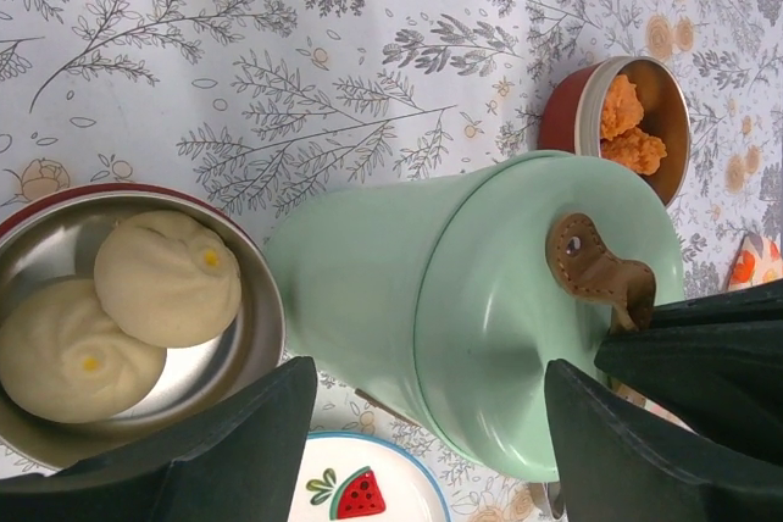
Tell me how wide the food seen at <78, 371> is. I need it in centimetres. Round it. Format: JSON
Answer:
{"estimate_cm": 5}
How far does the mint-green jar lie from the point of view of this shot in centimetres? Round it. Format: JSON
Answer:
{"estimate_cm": 15}
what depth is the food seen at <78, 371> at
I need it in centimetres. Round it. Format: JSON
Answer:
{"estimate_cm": 20}
